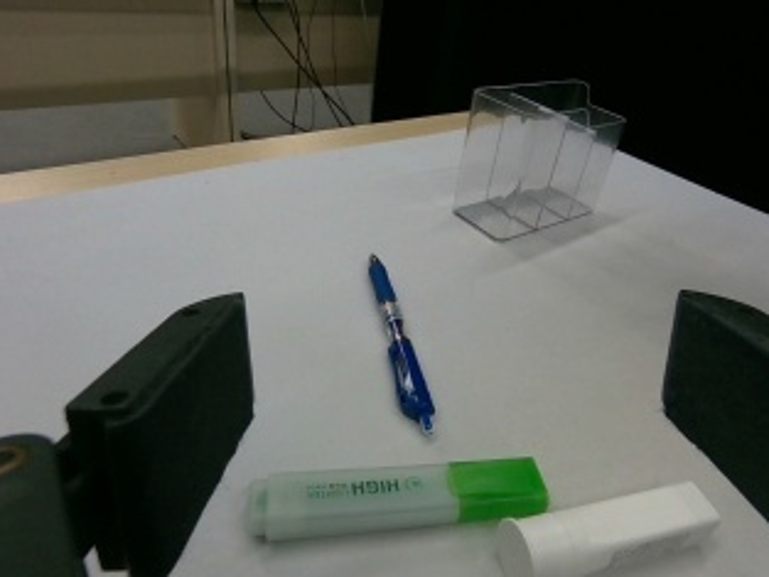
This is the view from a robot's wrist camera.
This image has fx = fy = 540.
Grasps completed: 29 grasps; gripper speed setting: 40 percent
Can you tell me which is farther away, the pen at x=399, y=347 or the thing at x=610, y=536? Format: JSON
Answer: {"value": "pen"}
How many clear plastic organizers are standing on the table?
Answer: There is one clear plastic organizer.
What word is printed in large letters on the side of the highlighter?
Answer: The word HIGH is printed on it, appearing upside down.
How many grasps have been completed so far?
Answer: 29 grasps
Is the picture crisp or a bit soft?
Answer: A bit soft and grainy
